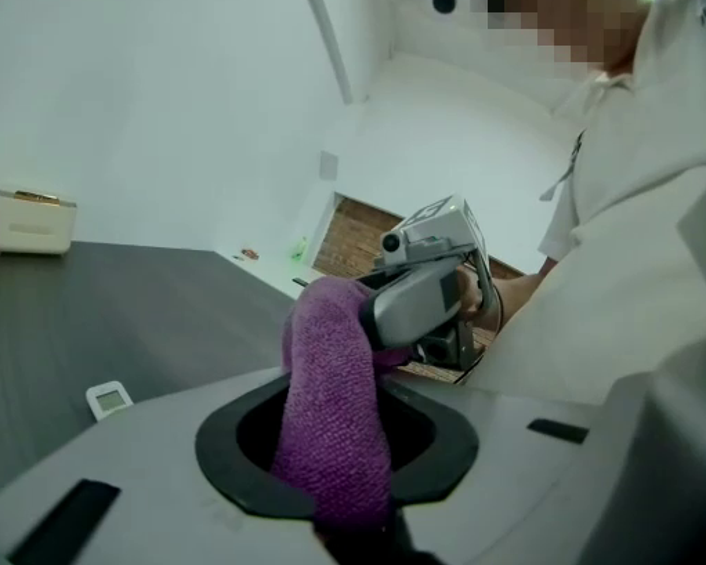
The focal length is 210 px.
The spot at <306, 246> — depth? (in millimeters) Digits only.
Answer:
1651
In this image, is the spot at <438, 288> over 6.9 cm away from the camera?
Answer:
yes
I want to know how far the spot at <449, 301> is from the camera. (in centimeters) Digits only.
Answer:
12.6
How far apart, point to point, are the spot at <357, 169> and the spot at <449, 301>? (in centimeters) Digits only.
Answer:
177.9
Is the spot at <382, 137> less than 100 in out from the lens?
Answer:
yes
